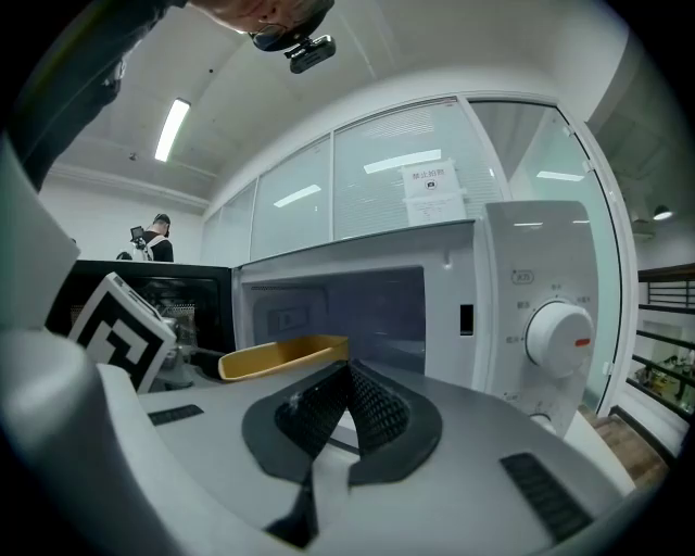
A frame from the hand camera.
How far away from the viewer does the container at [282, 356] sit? The range from the camera to the container at [282, 356] is 238 millimetres.
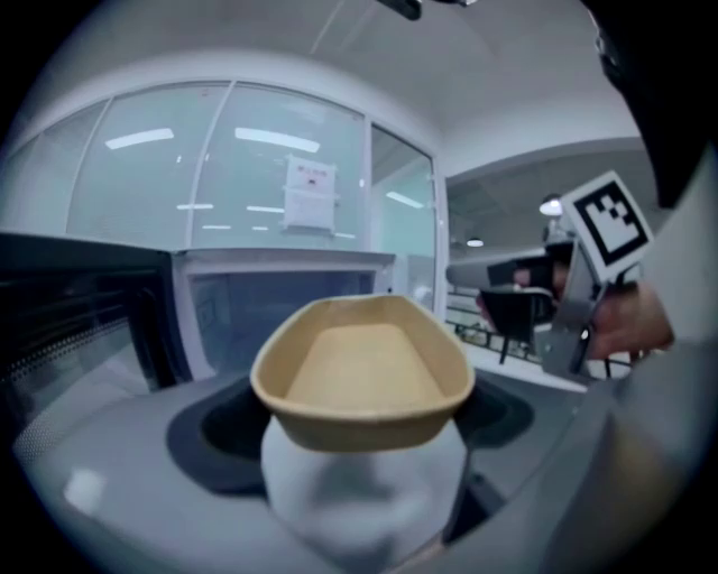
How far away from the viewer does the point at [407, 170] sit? The range from the camera to the point at [407, 170] is 1515 millimetres.
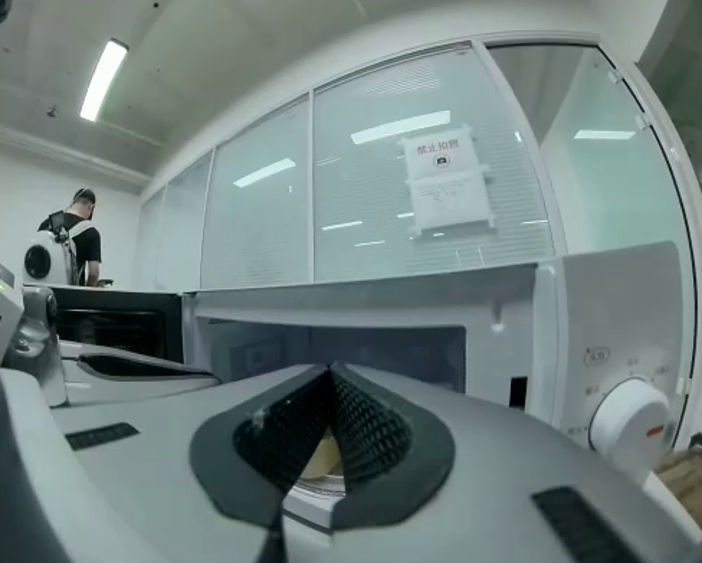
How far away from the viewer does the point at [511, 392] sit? The range from the camera to the point at [511, 392] is 106 millimetres.
